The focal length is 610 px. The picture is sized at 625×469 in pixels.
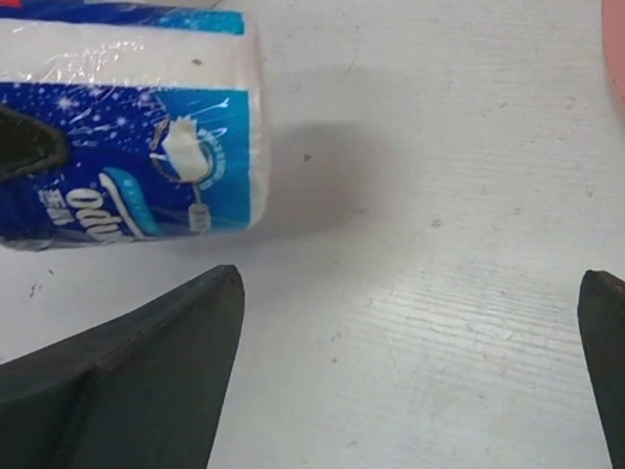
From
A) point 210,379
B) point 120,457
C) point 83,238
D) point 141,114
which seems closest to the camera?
point 120,457

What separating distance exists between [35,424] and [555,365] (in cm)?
24.6

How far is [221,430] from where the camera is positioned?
338 millimetres

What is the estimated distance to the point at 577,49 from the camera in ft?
1.041

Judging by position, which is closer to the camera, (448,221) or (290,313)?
(448,221)

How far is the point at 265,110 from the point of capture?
0.862ft

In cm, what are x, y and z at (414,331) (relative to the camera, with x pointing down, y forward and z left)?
(4.9, 30.8, -5.2)

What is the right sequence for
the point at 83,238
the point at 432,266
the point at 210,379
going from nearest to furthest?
1. the point at 210,379
2. the point at 83,238
3. the point at 432,266

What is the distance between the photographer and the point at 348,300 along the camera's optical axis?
0.330 m

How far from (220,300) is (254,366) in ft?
0.692

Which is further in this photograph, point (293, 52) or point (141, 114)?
point (293, 52)

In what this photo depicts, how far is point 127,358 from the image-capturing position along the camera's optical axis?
0.322 ft

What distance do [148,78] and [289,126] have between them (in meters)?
0.143

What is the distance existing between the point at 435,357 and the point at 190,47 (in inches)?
7.10

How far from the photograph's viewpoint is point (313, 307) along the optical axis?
338 millimetres

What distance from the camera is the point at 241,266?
1.203 ft

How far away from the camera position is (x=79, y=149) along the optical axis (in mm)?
249

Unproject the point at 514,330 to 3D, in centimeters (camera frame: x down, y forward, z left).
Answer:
(4.6, 28.6, -9.7)

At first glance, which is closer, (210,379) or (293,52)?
(210,379)

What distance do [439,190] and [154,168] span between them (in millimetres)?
150

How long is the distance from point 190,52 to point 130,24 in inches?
1.04

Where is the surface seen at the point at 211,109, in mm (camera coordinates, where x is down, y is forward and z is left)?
(-50, 253, 39)

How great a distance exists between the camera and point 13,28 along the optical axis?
9.82 inches
